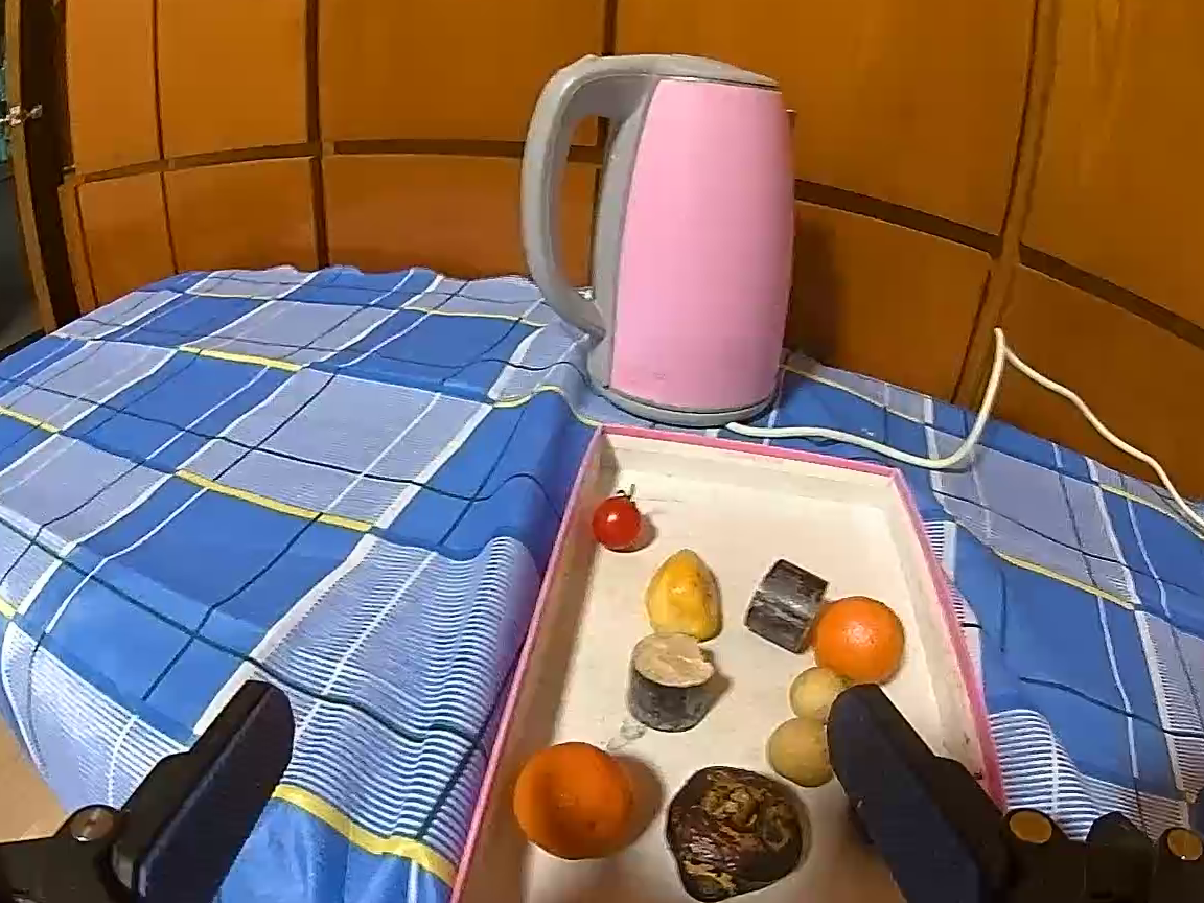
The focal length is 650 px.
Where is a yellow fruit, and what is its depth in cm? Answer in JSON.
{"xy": [682, 596], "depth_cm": 27.1}
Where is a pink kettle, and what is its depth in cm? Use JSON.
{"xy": [682, 313], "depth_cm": 39.2}
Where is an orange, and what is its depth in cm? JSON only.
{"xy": [573, 799], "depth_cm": 18.0}
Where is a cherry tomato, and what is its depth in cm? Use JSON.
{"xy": [619, 525], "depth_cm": 31.7}
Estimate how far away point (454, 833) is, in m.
0.179
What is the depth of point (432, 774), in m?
0.196
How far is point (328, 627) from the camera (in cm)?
27.6
